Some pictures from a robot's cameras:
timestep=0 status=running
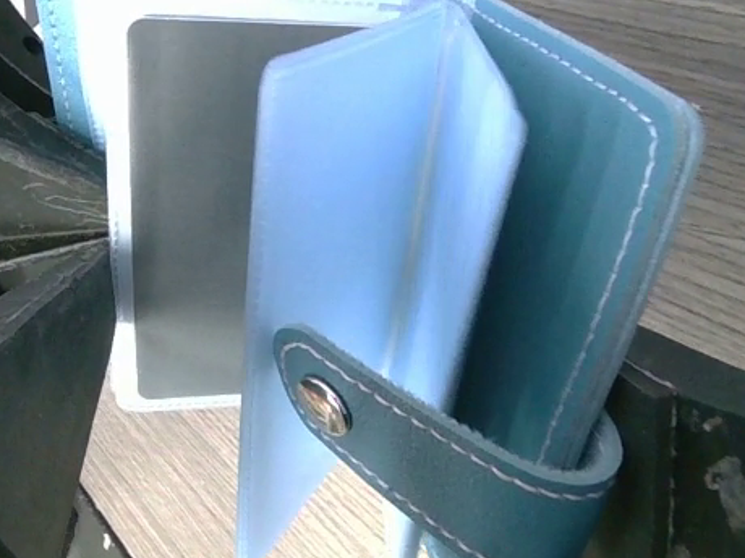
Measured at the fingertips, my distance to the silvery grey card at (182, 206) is 0.030 meters.
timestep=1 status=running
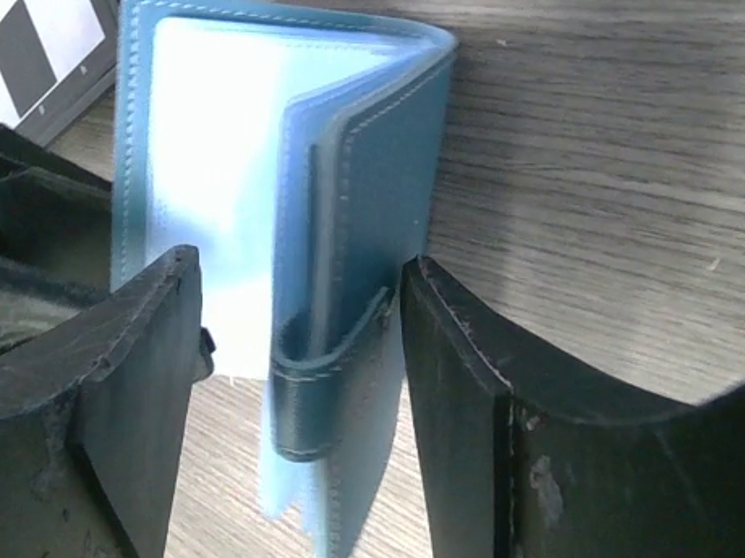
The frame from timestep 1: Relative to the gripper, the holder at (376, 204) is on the right.
